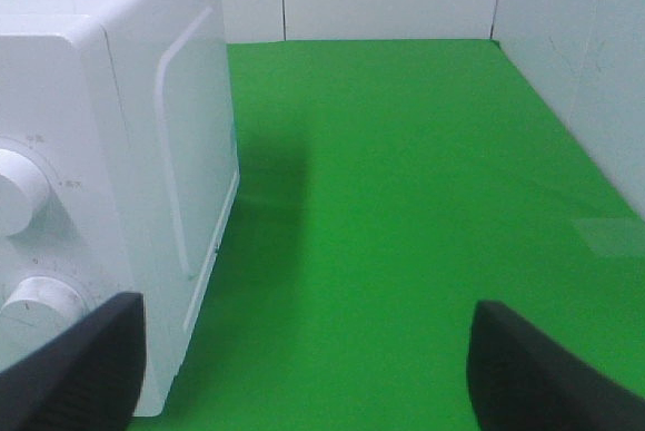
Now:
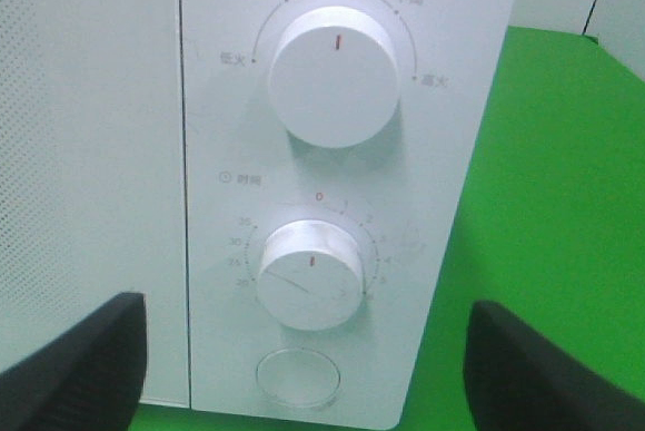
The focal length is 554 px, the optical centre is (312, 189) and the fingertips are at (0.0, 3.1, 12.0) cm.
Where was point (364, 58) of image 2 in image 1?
out of view
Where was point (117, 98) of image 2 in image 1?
out of view
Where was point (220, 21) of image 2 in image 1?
out of view
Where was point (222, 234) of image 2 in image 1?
out of view
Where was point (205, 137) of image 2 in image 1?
out of view
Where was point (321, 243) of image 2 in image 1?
[33, 293]
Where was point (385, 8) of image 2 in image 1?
[23, 146]
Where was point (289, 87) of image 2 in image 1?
out of view
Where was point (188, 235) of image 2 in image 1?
out of view
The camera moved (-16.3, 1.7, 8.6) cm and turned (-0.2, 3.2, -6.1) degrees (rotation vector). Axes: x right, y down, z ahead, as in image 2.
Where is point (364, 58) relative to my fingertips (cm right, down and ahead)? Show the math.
Same point in image 1: out of view, so can't triangulate
Depth ≈ 15.1 cm
Right of the camera = (x - centre x) × depth / focal length = (364 - 312) × 15.1 / 554 = 1.4 cm
Down from the camera = (y - centre y) × depth / focal length = (58 - 189) × 15.1 / 554 = -3.6 cm
From the fingertips = (right, down, depth) - fingertips = (1.4, -3.6, 15.1) - (0.0, 3.1, 12.0) = (1.4, -6.7, 3.1) cm
Would closing now pinch that exact spot? no
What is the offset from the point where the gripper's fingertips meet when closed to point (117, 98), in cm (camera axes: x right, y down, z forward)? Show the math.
Same point in image 1: out of view, so can't triangulate
Depth ≈ 18.0 cm
Right of the camera = (x - centre x) × depth / focal length = (117 - 312) × 18.0 / 554 = -6.3 cm
Down from the camera = (y - centre y) × depth / focal length = (98 - 189) × 18.0 / 554 = -3.0 cm
From the fingertips = (right, down, depth) - fingertips = (-6.3, -3.0, 18.0) - (0.0, 3.1, 12.0) = (-6.3, -6.1, 6.0) cm
Would closing now pinch that exact spot? no
